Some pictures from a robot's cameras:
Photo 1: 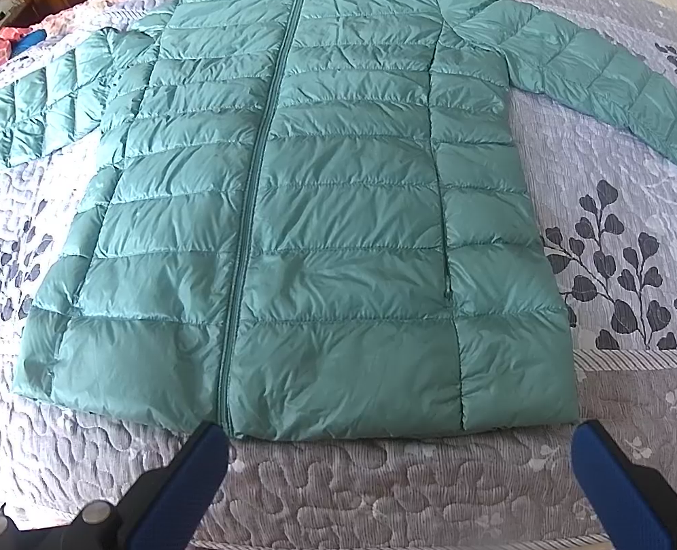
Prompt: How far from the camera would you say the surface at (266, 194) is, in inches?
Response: Approximately 12.9 inches

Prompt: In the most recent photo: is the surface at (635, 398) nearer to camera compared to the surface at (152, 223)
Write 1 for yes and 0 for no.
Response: 1

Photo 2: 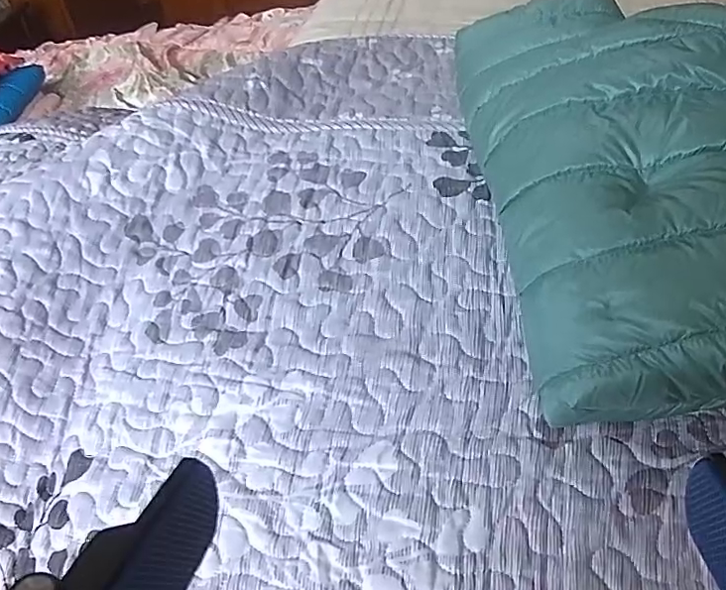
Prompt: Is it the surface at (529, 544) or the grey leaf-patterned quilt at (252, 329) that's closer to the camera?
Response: The surface at (529, 544)

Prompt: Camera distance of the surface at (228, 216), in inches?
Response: Approximately 18.7 inches

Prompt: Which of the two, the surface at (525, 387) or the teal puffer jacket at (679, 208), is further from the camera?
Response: The surface at (525, 387)

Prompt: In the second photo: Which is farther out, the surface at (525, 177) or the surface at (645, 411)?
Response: The surface at (525, 177)

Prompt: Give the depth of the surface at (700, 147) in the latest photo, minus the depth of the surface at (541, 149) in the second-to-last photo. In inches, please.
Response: -2.5 inches

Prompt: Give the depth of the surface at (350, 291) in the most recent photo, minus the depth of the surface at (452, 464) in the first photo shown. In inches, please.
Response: 6.4 inches

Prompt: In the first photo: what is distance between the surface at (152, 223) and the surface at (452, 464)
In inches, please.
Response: Approximately 11.7 inches

